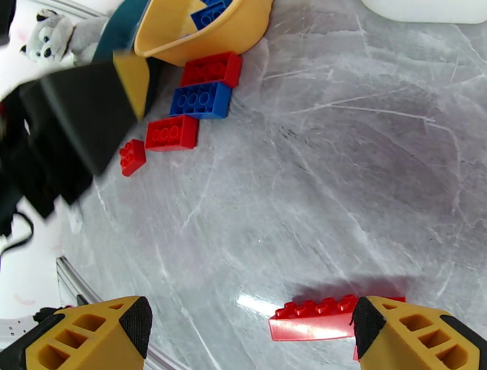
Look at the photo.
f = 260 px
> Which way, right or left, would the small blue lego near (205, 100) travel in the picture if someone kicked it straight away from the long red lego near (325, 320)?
Left.
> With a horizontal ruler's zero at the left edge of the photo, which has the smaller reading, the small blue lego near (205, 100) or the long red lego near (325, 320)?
The small blue lego.
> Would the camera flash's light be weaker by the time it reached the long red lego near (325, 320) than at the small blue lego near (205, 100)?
No.
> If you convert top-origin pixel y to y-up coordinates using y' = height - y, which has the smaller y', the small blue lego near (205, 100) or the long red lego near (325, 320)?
The long red lego.
